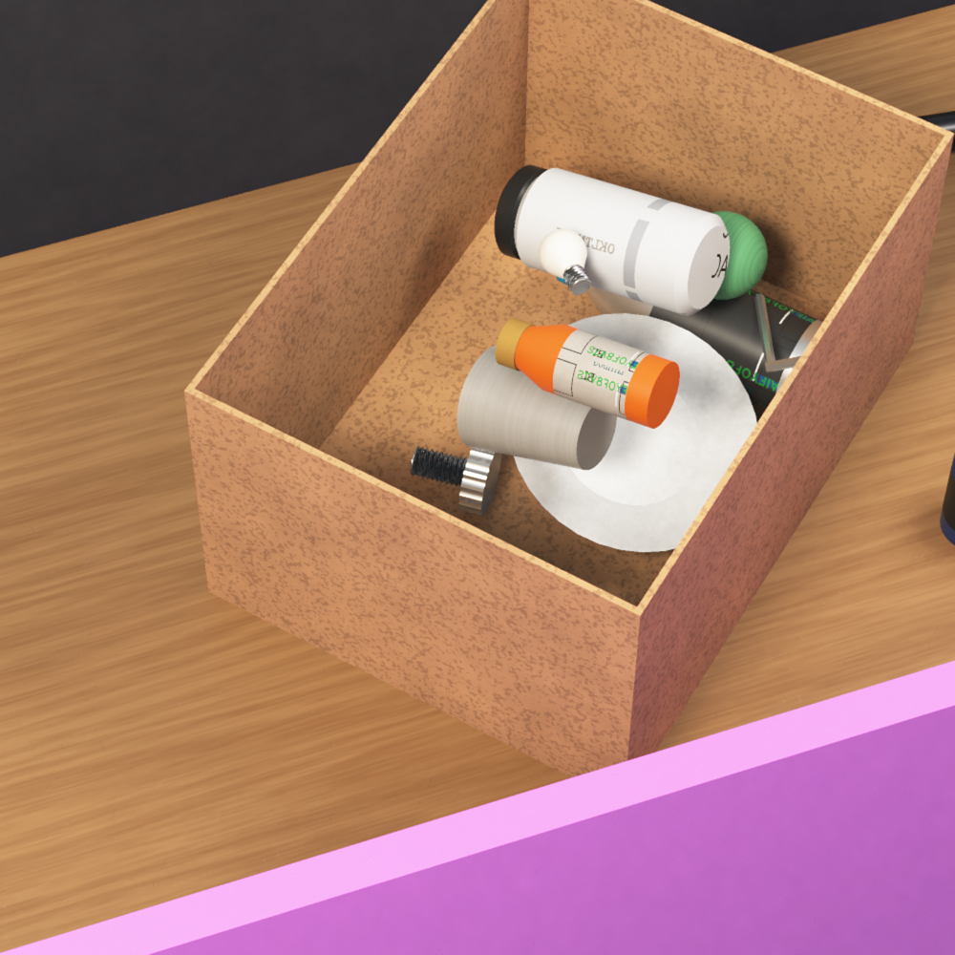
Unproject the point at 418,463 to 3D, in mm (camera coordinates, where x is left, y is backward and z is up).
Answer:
(37, -2083, 9)

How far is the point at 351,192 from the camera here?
1975mm

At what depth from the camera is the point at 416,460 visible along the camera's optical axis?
2083mm

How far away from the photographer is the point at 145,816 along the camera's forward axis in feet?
6.493

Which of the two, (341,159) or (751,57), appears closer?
(751,57)

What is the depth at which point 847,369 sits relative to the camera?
201.8cm

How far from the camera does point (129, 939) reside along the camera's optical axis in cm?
132.0

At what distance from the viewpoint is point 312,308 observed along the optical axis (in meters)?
2.003

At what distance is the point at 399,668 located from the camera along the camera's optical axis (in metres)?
2.007

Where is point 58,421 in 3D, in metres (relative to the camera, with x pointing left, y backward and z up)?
(0.275, -2.140, 0.037)

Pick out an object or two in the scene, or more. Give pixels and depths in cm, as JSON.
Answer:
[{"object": "cup", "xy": [529, 418], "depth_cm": 198.9}, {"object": "bolt", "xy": [461, 474], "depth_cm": 208.1}]

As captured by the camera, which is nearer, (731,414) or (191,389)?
(191,389)

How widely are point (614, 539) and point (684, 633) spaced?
134 millimetres

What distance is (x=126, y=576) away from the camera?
2.074m

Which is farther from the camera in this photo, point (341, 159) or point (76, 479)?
point (341, 159)

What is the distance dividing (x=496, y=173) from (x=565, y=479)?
10.04 inches

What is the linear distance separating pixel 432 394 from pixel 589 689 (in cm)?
32.3

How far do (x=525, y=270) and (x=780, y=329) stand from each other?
201 mm
